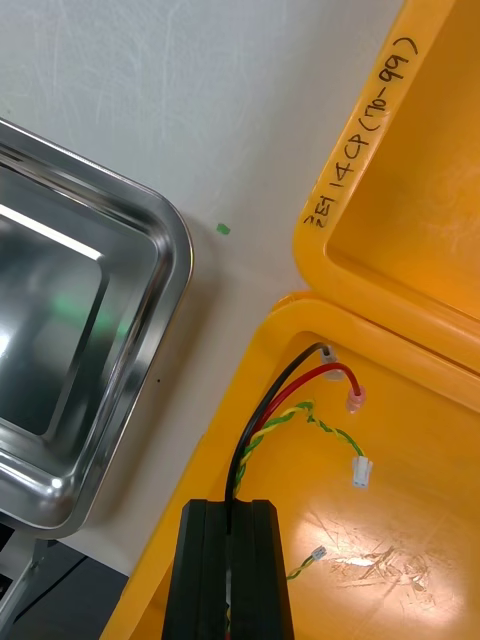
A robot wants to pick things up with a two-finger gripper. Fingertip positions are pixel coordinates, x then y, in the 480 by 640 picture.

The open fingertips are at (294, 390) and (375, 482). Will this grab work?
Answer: Yes

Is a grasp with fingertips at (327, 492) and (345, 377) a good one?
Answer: No

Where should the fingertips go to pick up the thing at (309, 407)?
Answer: [[298, 385], [370, 488]]

